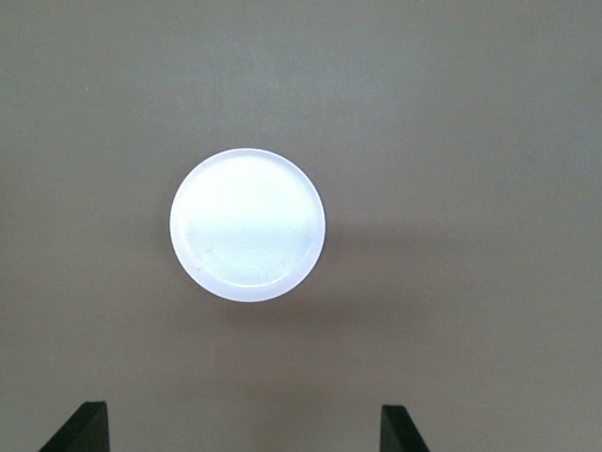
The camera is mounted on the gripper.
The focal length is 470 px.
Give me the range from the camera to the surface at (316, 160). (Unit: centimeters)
56.4 centimeters.

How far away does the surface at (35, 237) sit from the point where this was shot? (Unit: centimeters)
56.8 centimeters.

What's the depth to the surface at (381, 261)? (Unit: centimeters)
58.3 centimeters.

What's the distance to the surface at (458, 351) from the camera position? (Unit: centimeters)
60.1 centimeters.

